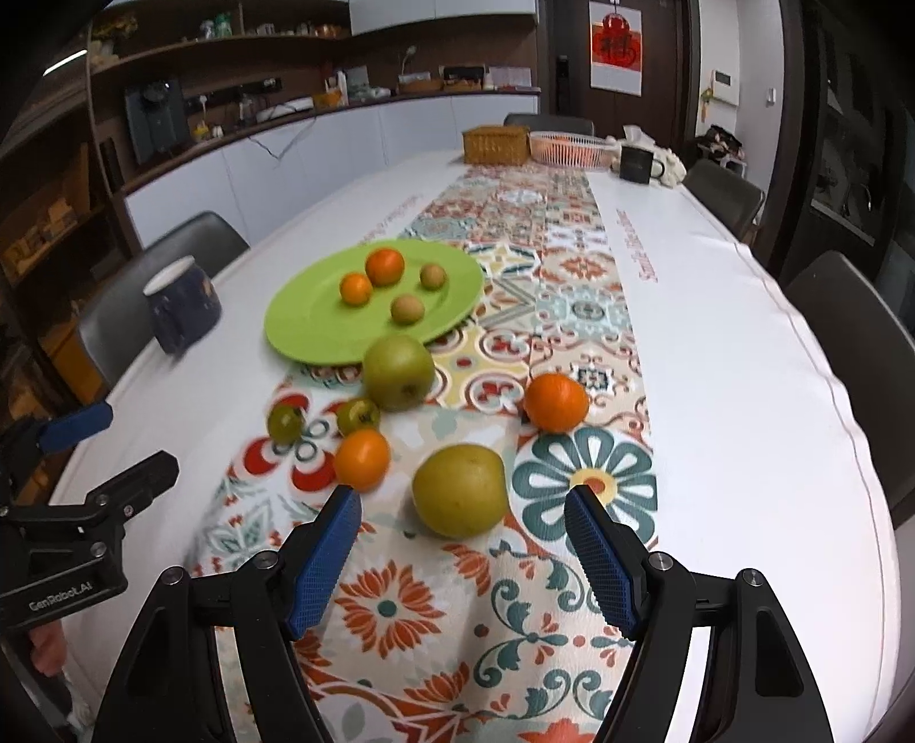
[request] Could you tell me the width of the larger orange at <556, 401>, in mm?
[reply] 40 mm, roughly.
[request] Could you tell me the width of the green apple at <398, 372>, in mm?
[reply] 47 mm, roughly.
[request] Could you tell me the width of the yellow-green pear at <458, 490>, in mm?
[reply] 46 mm, roughly.
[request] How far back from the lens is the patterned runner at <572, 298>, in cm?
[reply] Approximately 32.4 cm.
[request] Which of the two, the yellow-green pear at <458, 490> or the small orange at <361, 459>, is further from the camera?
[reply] My answer is the small orange.
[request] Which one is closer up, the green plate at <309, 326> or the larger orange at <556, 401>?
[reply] I'd say the larger orange.
